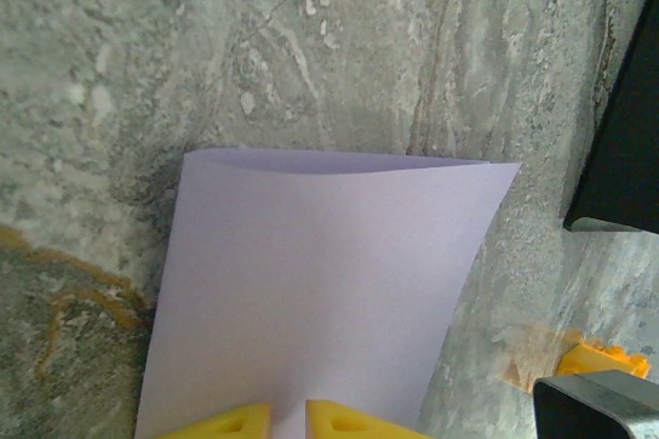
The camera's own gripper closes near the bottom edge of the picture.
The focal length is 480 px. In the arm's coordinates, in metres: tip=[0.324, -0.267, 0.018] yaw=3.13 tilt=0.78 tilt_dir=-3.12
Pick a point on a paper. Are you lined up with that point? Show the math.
Paper: pixel (315, 271)
Spot straight below the gripper: (275, 420)
Error right in the picture ≈ 0.009 m
Error up in the picture ≈ 0.031 m
Picture right, in the arm's axes = (cos(yaw), sin(yaw)) = (cos(3.13), sin(3.13)) = (-1.000, 0.012)
Picture up, in the arm's axes = (-sin(yaw), cos(yaw)) = (-0.012, -1.000)
Move = error right × picture right + error up × picture up = 0.009 × (-1.000, 0.012) + 0.031 × (-0.012, -1.000) = (-0.009, -0.031) m
Target = tip + move = (0.324, -0.267) + (-0.009, -0.031) = (0.315, -0.298) m
Distance to move = √((-0.009)² + (-0.031)²) = 0.032 m
Lined up (within 0.02 m)? 0.032 ≥ 0.02, so no
